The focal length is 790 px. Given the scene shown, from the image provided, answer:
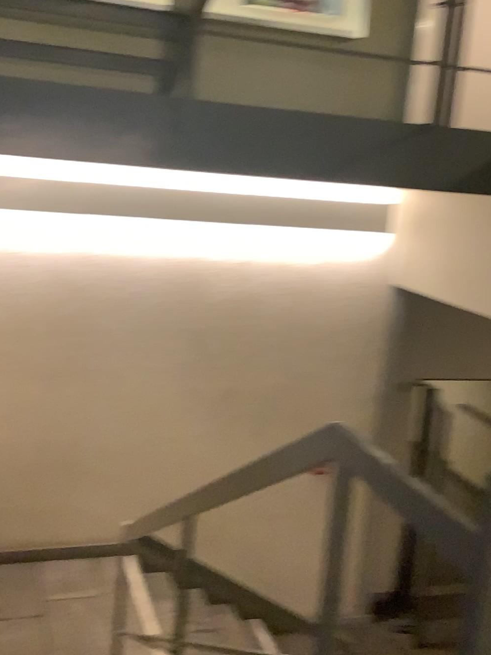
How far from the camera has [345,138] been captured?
4.14m

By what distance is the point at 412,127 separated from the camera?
4.26 m

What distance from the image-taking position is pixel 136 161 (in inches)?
152

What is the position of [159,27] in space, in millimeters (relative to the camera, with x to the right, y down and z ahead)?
(-386, -1345, 3464)

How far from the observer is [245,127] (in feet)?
13.0

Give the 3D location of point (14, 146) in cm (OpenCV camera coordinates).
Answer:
(-109, -85, 368)

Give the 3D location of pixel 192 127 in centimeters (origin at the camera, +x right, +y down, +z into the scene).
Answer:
(-26, -99, 388)

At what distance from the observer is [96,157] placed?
150 inches

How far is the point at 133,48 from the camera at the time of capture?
3.56 meters

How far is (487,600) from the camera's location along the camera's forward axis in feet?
4.29

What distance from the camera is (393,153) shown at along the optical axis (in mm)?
4212

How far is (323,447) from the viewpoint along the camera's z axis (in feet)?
6.73
